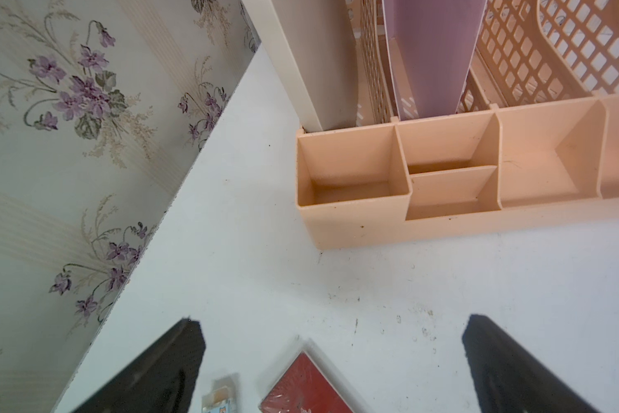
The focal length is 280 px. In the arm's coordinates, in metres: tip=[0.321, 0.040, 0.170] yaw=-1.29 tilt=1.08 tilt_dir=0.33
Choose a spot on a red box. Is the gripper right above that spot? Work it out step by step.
Red box: at (308, 395)
Spot straight below the gripper: (353, 358)
Offset right in the image: about -0.034 m
Offset up in the image: about -0.023 m
Image right, in the arm's axes = (cos(yaw), sin(yaw)) = (cos(-1.29), sin(-1.29)) = (0.277, -0.961)
Image up, in the arm's axes = (-sin(yaw), cos(yaw)) = (0.961, 0.277)
Move = offset right * image right + offset up * image up = -0.034 * (0.277, -0.961) + (-0.023) * (0.961, 0.277) = (-0.032, 0.026) m
New position = tip + move = (0.321, 0.040) + (-0.032, 0.026) = (0.289, 0.066) m
Distance to move = sqrt((-0.032)^2 + 0.026^2) = 0.041 m
Lined up (within 0.02 m)? 0.041 >= 0.02, so no
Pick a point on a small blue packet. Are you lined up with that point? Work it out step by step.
Small blue packet: at (219, 399)
Spot straight below the gripper: (353, 358)
Offset right in the image: about -0.108 m
Offset up in the image: about -0.026 m
Image right, in the arm's axes = (cos(yaw), sin(yaw)) = (cos(-1.29), sin(-1.29)) = (0.277, -0.961)
Image up, in the arm's axes = (-sin(yaw), cos(yaw)) = (0.961, 0.277)
Move = offset right * image right + offset up * image up = -0.108 * (0.277, -0.961) + (-0.026) * (0.961, 0.277) = (-0.055, 0.097) m
New position = tip + move = (0.321, 0.040) + (-0.055, 0.097) = (0.266, 0.137) m
Distance to move = sqrt((-0.055)^2 + 0.097^2) = 0.112 m
Lined up (within 0.02 m)? 0.112 >= 0.02, so no
